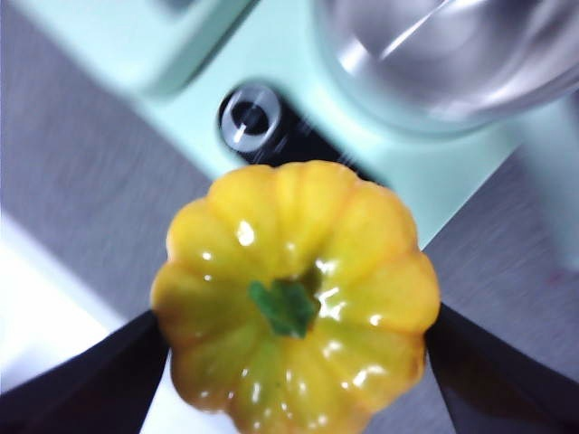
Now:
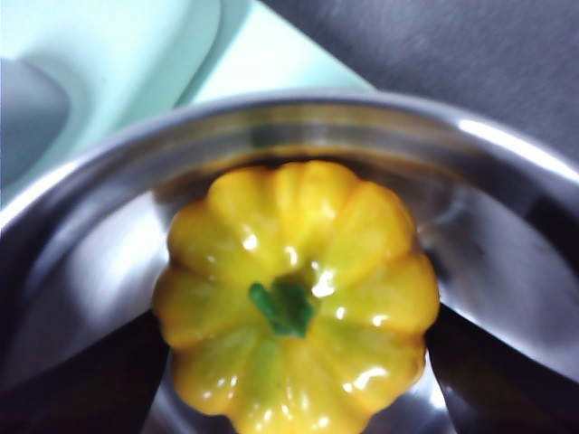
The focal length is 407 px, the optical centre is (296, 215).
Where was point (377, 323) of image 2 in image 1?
moved
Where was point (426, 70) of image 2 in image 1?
out of view
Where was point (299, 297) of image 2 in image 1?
moved
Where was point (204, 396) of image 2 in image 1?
moved
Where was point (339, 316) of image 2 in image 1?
moved
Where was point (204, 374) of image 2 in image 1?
moved
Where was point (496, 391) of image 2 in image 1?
on the gripper
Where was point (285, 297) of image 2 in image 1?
moved
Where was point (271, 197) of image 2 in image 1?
moved
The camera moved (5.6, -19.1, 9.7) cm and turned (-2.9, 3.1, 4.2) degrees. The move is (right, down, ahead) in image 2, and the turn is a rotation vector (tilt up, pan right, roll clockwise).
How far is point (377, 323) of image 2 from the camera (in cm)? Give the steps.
Match in image 1: it moved, so can't triangulate
Estimated depth ≈ 9.0 cm
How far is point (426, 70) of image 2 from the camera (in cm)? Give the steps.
Match in image 1: out of view, so can't triangulate
Estimated depth ≈ 19.3 cm
